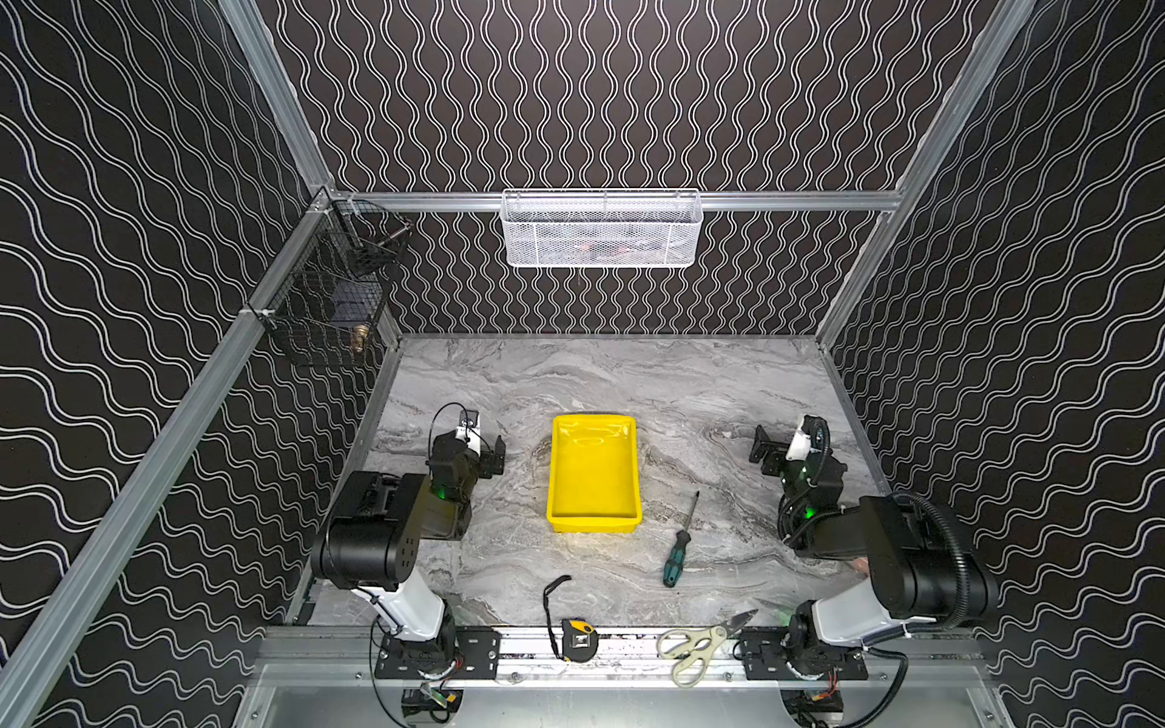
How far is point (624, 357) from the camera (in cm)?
118.9
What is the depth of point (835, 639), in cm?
62.4
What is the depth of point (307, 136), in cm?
84.8
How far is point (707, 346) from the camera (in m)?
1.217
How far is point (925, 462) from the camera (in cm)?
88.5
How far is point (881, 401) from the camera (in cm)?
103.1
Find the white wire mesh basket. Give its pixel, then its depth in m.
(596, 219), 0.606 m
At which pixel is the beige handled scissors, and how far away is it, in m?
(690, 650), 0.760 m
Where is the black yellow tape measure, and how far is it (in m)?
(580, 638), 0.747 m
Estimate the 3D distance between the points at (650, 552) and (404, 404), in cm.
66.5
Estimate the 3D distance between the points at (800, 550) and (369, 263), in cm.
96.5
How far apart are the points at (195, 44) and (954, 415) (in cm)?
133.5
